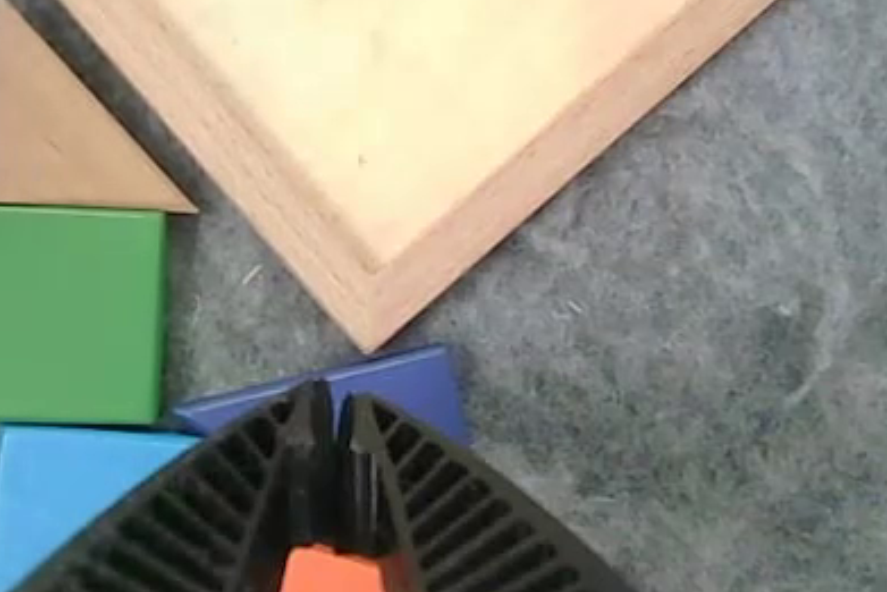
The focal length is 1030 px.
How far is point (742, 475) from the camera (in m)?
0.202
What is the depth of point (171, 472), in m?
0.108
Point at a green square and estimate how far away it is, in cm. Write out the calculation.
Location: (48, 289)
Opposite edges: (47, 419), (55, 209)
Apparent size = √((55 - 47)² + (419 - 209)²) = 210 px
True size ≈ 3.6 cm
Distance = focal length × true size / apparent size = 1030 × 3.6 / 210 = 17.7 cm
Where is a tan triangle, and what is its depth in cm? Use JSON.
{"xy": [60, 150], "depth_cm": 18.1}
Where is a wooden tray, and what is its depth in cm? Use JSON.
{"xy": [391, 66], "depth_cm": 19.6}
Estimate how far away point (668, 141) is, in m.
0.205
